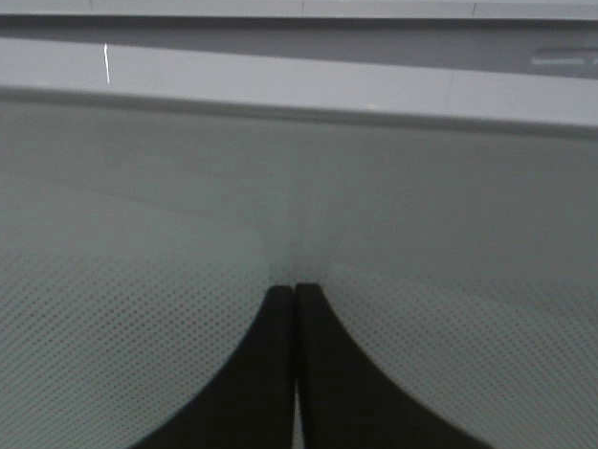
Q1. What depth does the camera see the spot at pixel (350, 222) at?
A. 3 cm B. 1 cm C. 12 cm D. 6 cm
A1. C. 12 cm

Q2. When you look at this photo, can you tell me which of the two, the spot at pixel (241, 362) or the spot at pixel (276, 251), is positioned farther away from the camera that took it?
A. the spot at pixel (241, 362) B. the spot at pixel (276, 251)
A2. B. the spot at pixel (276, 251)

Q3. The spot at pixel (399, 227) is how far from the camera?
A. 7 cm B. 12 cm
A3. B. 12 cm

